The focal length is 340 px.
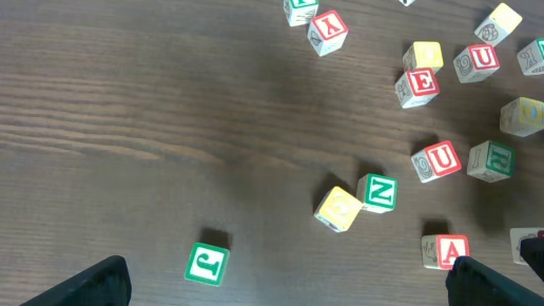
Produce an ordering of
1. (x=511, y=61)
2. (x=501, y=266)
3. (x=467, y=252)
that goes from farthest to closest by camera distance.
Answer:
(x=511, y=61), (x=501, y=266), (x=467, y=252)

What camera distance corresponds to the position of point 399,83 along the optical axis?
36.5cm

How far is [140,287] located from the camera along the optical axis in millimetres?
307

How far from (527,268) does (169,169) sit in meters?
0.370

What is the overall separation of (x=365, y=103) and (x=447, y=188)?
12.3cm

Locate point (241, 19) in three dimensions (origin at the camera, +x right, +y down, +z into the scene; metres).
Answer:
(-0.034, -0.151, 0.390)

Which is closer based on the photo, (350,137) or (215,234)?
(215,234)

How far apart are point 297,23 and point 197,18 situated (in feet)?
0.368

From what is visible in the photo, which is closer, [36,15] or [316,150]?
[316,150]

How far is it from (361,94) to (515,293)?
32.0cm

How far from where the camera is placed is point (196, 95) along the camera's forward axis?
1.184ft

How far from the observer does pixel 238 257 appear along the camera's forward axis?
1.044 feet

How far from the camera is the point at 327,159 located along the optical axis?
349 mm

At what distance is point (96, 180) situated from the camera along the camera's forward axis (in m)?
0.331

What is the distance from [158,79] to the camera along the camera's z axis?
36.4 cm

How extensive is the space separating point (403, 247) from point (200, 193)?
204 millimetres

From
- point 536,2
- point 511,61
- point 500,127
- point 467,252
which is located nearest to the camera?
point 467,252

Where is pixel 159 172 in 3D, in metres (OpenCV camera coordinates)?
(-0.108, 0.019, 0.337)

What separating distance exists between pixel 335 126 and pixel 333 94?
0.120ft

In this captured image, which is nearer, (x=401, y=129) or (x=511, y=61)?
(x=401, y=129)

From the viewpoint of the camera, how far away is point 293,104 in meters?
0.364

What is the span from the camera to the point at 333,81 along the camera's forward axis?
0.374m

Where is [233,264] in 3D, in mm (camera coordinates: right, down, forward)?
(-35, 103, 316)
